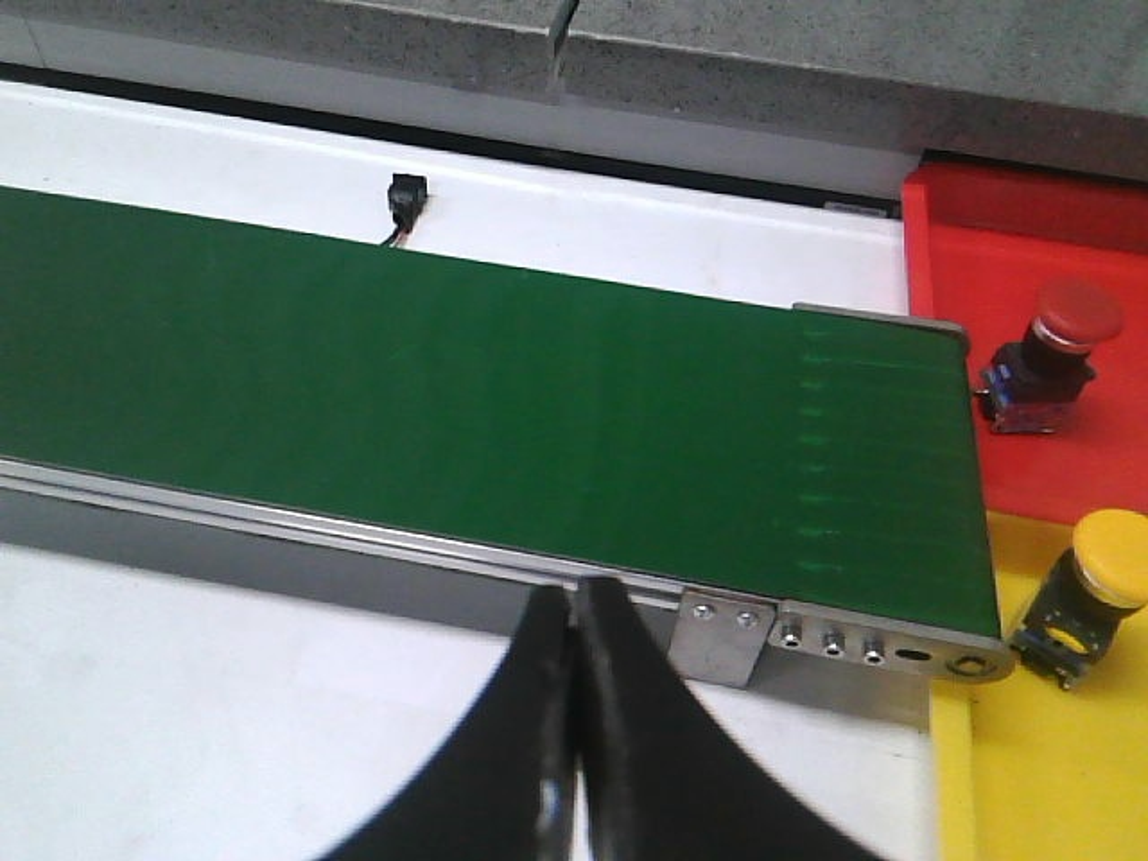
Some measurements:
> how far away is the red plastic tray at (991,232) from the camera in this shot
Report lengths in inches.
21.5 in
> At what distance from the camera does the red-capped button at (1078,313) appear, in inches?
15.6 in
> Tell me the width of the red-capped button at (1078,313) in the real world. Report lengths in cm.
3.6 cm
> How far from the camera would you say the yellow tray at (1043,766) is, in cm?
34.4 cm
